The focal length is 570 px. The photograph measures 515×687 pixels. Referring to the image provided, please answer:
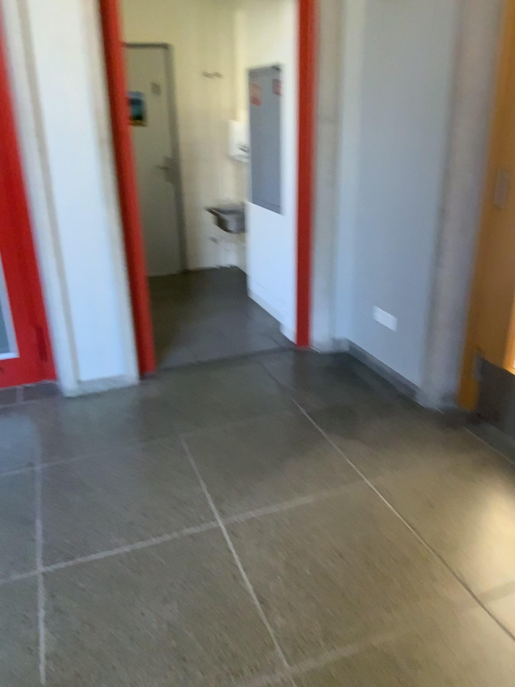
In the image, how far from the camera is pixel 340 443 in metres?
2.74

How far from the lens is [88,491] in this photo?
8.01ft

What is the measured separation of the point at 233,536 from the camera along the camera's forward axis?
7.09 feet

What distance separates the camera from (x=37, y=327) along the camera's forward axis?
335 cm

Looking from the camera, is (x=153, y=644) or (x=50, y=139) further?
(x=50, y=139)

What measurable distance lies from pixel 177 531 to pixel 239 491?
332 millimetres

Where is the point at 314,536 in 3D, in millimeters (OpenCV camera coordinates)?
(217, 757, 2156)

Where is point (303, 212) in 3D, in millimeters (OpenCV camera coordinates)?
(287, -762, 3516)

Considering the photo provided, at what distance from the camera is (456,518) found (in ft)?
7.30

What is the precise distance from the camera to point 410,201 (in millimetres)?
2926

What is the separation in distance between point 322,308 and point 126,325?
128 cm

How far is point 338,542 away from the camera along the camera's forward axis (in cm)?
212

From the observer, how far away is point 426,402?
121 inches

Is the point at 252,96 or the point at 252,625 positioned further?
the point at 252,96

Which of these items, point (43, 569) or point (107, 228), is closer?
point (43, 569)

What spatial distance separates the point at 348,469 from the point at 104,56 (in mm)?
2363

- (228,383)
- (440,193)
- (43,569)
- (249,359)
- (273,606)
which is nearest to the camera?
(273,606)

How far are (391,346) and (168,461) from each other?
1445mm

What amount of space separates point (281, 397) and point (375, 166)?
54.4 inches

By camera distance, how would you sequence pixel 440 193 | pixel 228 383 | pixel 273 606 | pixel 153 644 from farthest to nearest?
pixel 228 383, pixel 440 193, pixel 273 606, pixel 153 644

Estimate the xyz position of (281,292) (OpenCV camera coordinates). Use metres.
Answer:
(0.17, -0.30, 3.93)

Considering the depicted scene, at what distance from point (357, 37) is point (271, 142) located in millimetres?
953

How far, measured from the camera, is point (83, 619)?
1824mm
